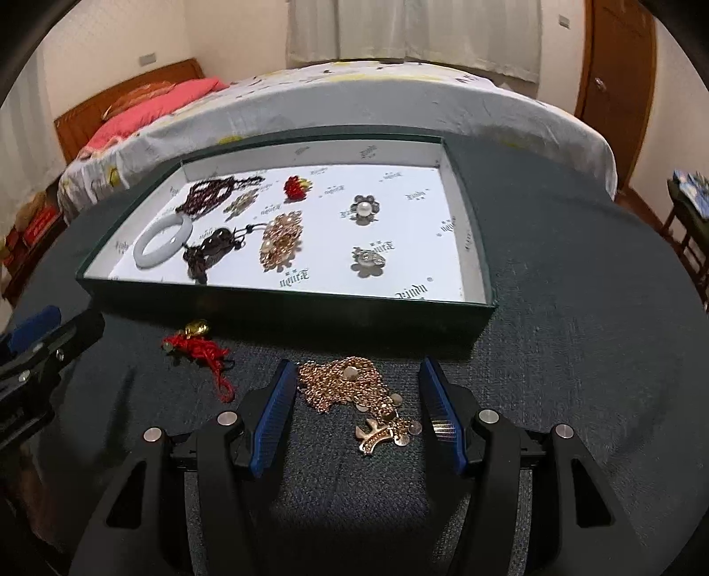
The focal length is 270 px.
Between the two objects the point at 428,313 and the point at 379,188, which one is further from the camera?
the point at 379,188

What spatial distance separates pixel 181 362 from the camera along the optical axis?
5.27 inches

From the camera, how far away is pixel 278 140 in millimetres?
255

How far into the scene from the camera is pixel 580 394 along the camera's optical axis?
10.5 centimetres

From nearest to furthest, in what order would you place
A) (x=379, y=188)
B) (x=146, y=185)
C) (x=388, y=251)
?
(x=388, y=251) < (x=379, y=188) < (x=146, y=185)

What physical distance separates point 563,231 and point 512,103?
13.27 inches

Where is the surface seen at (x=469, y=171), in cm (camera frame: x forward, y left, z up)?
(26.4, -12.5, 14.1)

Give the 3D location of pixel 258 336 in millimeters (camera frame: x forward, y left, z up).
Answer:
(143, 56, -22)

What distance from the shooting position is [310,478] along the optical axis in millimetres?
96

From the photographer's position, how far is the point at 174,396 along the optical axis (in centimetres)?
12.0

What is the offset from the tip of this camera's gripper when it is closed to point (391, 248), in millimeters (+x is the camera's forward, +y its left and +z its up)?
(50, -21, 69)

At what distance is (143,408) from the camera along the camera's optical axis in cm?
11.4

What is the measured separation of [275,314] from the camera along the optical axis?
12.8 cm

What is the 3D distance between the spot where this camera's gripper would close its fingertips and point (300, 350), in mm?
33

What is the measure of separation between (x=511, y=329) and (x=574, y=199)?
0.239 metres

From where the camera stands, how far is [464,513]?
81 millimetres

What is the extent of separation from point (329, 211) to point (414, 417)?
0.166m

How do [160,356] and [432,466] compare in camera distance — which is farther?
[160,356]

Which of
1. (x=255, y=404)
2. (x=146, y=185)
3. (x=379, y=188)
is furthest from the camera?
(x=146, y=185)

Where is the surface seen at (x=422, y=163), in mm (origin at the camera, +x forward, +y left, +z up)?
(253, -67, 139)

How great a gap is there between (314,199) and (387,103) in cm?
32.5

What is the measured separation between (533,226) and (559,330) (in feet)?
0.357

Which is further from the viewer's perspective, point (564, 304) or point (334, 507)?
point (564, 304)

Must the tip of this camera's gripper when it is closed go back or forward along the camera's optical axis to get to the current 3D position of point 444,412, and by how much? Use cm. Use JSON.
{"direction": "back", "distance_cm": 5.0}

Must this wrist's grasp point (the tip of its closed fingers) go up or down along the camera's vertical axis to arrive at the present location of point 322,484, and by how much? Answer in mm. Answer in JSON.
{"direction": "down", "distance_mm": 43}

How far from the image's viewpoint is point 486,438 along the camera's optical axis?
2.54 inches
